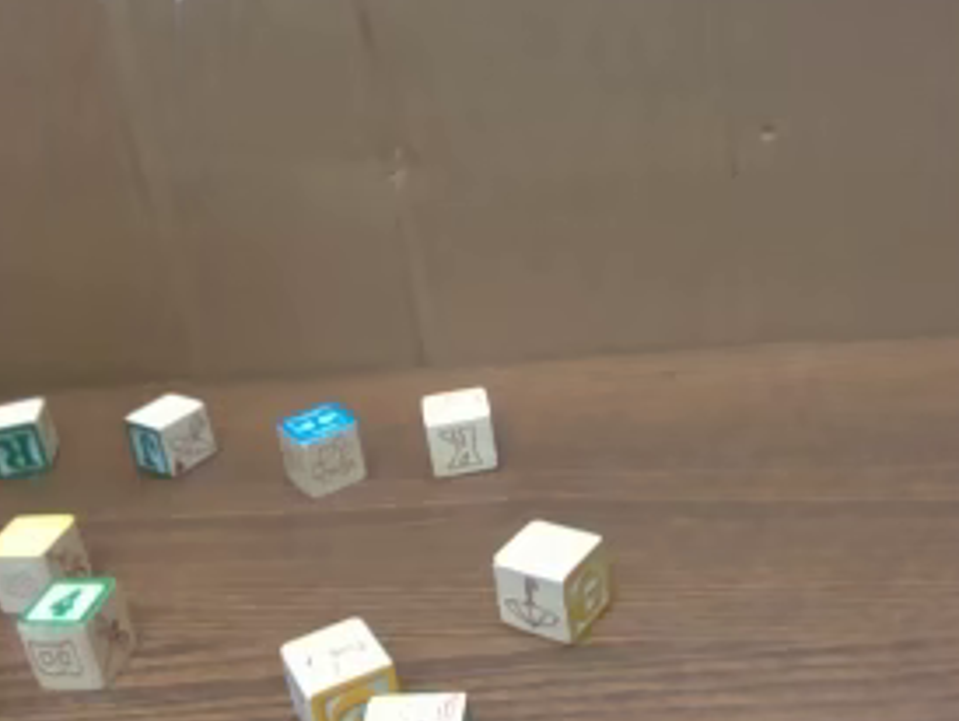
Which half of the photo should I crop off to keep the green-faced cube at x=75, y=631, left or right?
right
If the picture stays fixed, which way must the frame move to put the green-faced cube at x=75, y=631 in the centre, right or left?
left
